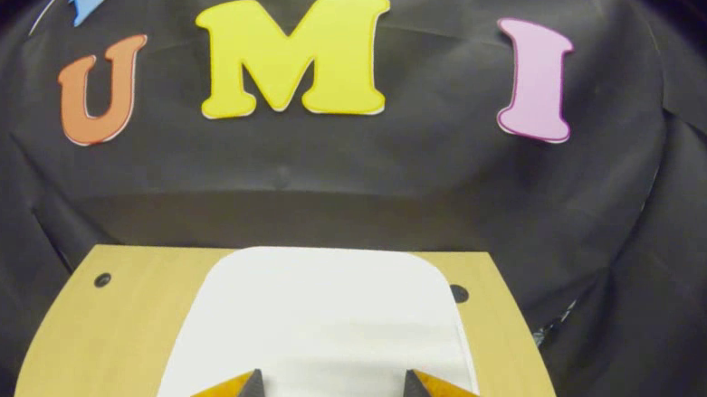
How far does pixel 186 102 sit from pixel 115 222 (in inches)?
17.34

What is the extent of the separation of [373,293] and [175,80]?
57.4cm

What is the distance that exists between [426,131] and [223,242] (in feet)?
1.781

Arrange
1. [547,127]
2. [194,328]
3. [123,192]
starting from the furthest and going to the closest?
1. [123,192]
2. [547,127]
3. [194,328]

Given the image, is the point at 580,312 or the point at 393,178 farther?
the point at 580,312

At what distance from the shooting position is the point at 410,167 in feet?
1.846

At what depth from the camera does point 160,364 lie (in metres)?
0.344

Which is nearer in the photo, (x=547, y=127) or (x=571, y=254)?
(x=547, y=127)

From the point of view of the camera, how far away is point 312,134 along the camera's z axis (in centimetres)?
53.4

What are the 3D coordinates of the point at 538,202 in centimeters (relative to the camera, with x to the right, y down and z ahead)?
(43.1, -1.4, 58.5)

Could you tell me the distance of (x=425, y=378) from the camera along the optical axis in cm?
12.3

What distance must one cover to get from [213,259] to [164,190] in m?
0.224

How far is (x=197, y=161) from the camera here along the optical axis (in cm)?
54.6

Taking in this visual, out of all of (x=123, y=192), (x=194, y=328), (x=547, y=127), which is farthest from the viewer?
(x=123, y=192)

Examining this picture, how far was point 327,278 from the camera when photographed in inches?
9.11

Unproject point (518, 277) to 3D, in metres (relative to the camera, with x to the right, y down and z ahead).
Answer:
(0.473, 0.227, 0.701)

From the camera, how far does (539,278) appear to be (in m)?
0.688

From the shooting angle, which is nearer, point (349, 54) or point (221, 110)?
point (349, 54)

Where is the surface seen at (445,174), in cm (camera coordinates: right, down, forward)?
(18.5, -5.9, 56.6)

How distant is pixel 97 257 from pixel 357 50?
879 millimetres

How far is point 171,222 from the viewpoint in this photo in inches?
24.21

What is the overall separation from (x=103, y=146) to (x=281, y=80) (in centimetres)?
45.5

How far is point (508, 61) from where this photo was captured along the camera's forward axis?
1.408 ft
